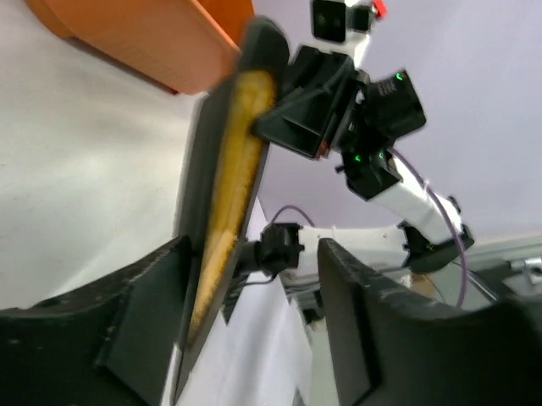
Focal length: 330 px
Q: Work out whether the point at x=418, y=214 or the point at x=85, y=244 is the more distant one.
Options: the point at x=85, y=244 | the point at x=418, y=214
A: the point at x=418, y=214
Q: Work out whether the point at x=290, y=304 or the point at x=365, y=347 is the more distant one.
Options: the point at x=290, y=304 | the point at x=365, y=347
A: the point at x=290, y=304
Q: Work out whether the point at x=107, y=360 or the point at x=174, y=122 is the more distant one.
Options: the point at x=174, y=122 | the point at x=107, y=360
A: the point at x=174, y=122
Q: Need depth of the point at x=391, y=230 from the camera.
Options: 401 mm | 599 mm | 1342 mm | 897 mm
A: 599 mm
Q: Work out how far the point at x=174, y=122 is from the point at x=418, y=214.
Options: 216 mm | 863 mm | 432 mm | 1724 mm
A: 432 mm
